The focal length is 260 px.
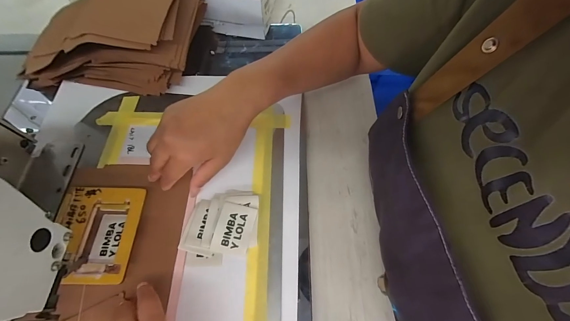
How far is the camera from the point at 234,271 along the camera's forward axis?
11.49 inches

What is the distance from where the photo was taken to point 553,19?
0.166 meters

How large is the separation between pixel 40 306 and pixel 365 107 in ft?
1.399

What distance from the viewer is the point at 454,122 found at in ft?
0.691

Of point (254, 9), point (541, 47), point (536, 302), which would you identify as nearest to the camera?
point (536, 302)

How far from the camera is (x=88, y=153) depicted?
1.166 ft

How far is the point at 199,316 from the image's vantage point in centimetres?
27.3

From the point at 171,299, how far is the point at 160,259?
0.149 ft

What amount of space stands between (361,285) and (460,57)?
251 mm

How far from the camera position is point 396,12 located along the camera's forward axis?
0.284 metres

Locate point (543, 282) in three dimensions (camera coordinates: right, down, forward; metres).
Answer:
(0.148, 0.069, 0.148)

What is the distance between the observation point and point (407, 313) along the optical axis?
0.213 m

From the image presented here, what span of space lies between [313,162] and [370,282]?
166 mm

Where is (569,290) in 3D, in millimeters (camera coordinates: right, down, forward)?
(152, 69, 139)

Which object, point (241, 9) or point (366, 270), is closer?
point (366, 270)

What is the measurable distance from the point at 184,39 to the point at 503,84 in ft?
1.285

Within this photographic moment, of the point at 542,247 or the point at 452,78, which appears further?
the point at 452,78

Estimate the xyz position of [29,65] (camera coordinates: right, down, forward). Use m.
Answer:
(-0.387, -0.143, 0.394)

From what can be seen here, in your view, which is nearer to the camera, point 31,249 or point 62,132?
point 31,249

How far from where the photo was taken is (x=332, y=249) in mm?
319

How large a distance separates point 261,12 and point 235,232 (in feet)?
1.283

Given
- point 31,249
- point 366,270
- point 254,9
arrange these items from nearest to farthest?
point 31,249, point 366,270, point 254,9

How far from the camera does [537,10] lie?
0.172 meters
